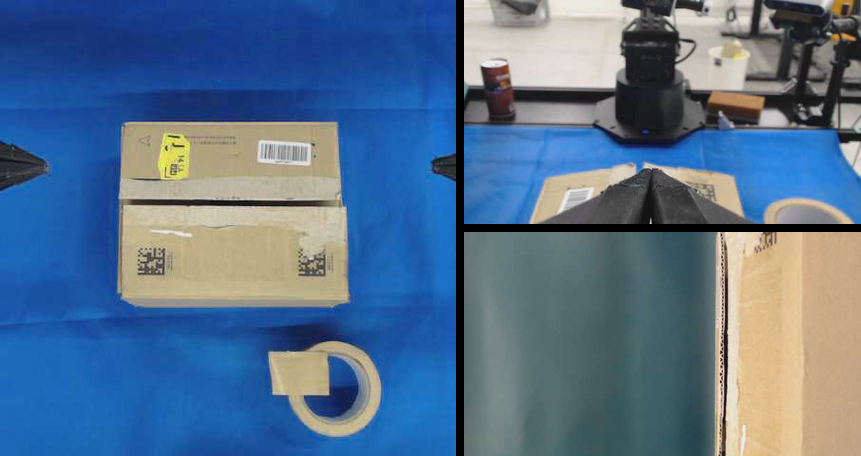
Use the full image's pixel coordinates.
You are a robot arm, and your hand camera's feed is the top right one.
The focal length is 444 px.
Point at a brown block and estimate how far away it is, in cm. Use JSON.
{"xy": [735, 106], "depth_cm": 86.2}
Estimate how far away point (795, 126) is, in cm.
84.1
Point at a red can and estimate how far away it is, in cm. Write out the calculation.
Pixel: (498, 88)
Endpoints: (493, 60), (503, 121)
Size in pixels = √((503 - 493)² + (121 - 60)²) = 62 px
Real size ≈ 11.7 cm
Distance from the camera = focal length · real size / size in pixels = 444 · 11.7 / 62 = 83.8 cm
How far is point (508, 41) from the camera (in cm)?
375.0
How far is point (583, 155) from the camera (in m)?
0.74
